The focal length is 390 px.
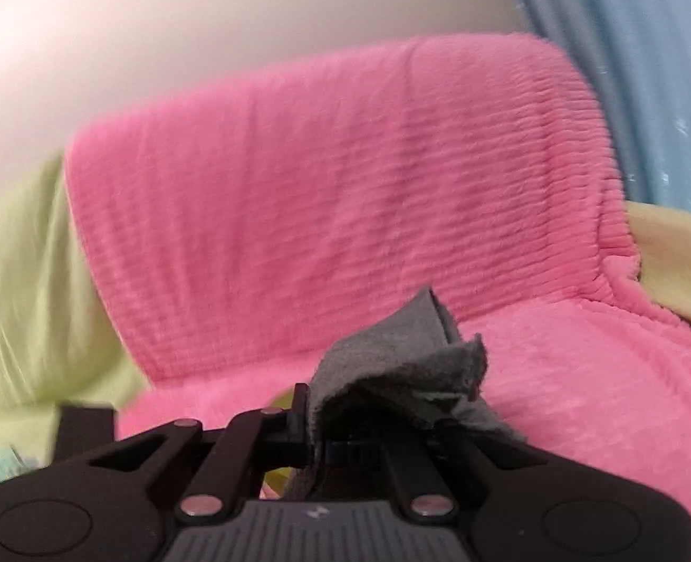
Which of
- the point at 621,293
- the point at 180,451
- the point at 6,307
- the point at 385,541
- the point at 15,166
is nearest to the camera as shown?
the point at 385,541

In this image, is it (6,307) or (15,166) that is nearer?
(6,307)

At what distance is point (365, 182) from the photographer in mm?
529

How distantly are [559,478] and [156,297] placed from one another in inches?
22.81

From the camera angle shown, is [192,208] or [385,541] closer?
[385,541]

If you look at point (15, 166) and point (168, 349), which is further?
point (15, 166)

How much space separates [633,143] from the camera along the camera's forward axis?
0.54 m

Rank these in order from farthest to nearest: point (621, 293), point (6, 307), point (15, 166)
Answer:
point (15, 166)
point (6, 307)
point (621, 293)

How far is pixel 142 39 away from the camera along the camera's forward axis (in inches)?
29.14

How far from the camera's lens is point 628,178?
567 millimetres

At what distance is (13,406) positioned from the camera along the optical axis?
1.944ft

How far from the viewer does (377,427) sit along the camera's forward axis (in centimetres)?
8.7

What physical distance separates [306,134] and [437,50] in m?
0.27

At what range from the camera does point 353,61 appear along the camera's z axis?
54.5 cm

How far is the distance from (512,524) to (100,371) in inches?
29.67

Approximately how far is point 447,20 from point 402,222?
0.70 metres

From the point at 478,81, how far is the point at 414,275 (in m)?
0.33

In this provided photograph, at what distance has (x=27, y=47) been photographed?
2.137 feet

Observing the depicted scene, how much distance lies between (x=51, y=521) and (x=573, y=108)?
2.405ft

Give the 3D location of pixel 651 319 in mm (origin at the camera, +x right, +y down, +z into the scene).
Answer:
(431, 48, 423)

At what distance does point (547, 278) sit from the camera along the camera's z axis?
1.900 feet

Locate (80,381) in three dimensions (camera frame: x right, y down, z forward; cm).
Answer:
(-50.5, 18.9, 60.8)

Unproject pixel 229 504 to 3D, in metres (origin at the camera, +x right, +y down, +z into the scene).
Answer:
(-0.018, 0.035, 0.052)
